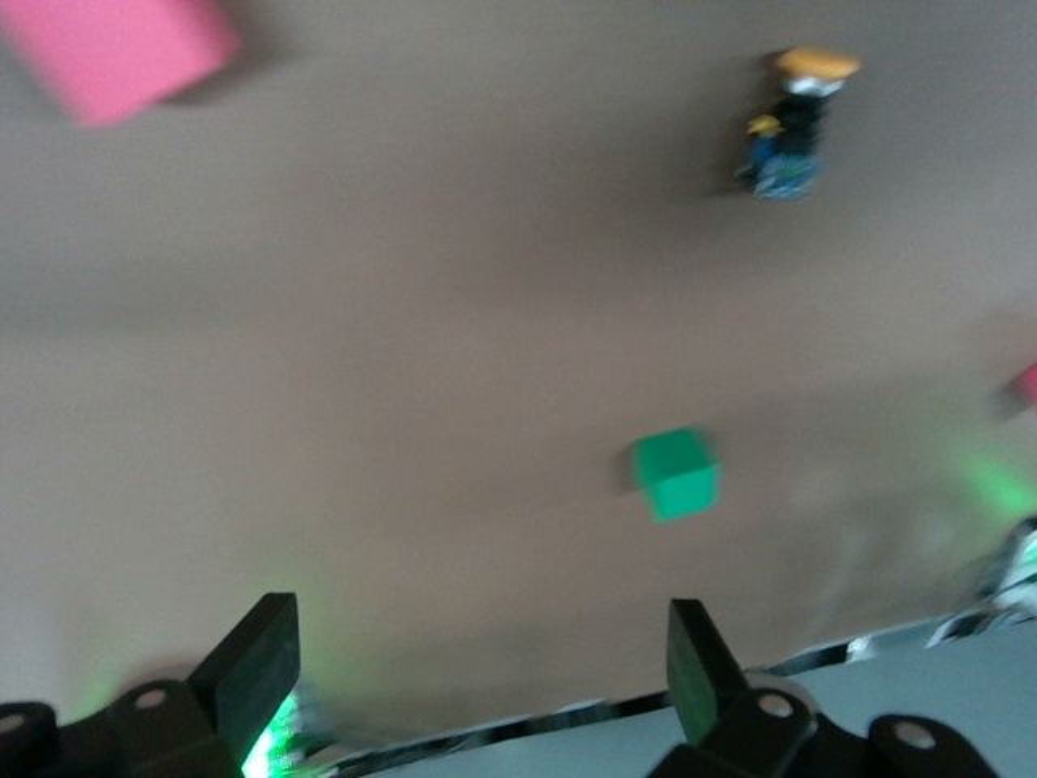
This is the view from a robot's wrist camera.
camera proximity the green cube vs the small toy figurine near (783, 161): the small toy figurine
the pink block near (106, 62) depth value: 25.4 cm
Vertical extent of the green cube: 5.0 cm
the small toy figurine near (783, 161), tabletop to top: 3.1 cm
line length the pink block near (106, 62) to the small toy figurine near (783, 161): 34.5 cm
